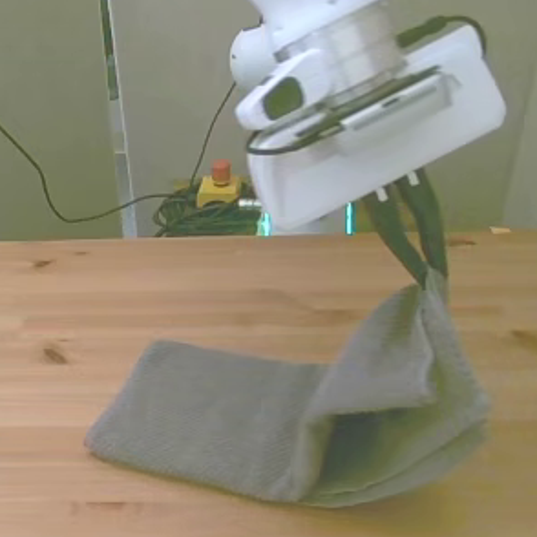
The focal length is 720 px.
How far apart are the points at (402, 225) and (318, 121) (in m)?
0.110
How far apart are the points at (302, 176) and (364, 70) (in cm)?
8.7
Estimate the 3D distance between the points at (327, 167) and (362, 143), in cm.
3.1
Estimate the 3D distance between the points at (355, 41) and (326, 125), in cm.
6.3
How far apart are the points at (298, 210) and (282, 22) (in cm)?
13.5
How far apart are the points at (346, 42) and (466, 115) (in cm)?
11.7
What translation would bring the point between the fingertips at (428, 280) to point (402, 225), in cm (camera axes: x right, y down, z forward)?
-2.7, -4.3, -2.4
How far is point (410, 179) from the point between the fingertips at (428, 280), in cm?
8.7
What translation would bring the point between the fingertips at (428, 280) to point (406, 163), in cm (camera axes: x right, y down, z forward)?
-3.0, -8.8, -4.1
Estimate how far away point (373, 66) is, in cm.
50.5
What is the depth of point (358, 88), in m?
0.520
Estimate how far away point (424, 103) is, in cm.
53.9
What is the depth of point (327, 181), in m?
0.545
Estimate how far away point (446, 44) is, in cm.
53.1
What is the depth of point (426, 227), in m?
0.568
